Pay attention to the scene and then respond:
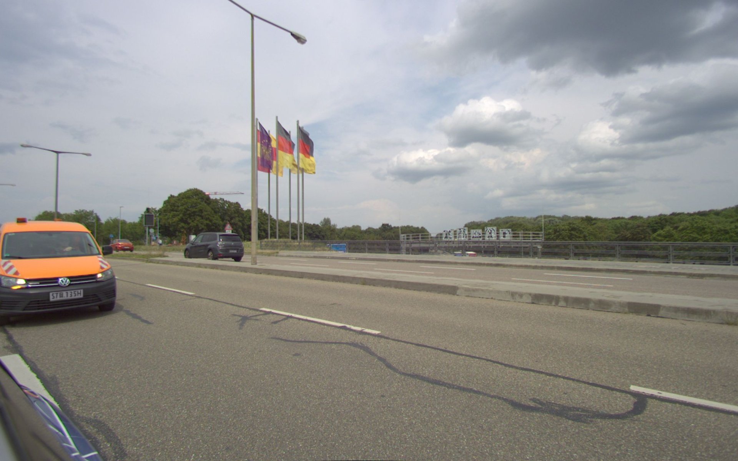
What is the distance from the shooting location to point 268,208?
6548 centimetres

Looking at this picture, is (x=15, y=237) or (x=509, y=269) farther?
(x=509, y=269)

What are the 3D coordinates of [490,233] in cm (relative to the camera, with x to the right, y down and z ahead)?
(1607, 54, 4845)

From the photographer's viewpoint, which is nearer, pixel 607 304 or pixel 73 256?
pixel 607 304

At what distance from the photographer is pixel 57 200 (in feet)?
127

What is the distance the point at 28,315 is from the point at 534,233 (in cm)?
4829

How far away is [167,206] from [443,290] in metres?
79.7

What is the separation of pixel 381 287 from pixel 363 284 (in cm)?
68

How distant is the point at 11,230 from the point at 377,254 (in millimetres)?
24630

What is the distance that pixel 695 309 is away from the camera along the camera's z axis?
5.96m

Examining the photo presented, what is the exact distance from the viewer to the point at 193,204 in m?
78.5

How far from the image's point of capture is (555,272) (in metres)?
17.8

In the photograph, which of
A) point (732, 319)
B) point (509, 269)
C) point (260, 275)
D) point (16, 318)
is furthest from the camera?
point (509, 269)

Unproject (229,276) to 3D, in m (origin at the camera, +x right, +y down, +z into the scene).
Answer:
(-5.19, 1.77, 14.92)

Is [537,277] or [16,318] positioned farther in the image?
[537,277]

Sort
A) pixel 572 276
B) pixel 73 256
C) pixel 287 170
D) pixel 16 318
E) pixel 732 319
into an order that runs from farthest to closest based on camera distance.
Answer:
pixel 287 170 → pixel 572 276 → pixel 73 256 → pixel 16 318 → pixel 732 319

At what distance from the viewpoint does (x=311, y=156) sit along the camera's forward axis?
65281mm

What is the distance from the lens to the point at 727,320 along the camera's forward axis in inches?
223

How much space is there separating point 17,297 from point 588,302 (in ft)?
34.2

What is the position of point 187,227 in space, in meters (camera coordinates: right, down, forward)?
(-36.10, -0.38, 78.83)

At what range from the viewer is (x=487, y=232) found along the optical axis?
4917 centimetres

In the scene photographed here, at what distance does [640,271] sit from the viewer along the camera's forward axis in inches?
639

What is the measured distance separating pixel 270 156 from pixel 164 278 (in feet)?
159
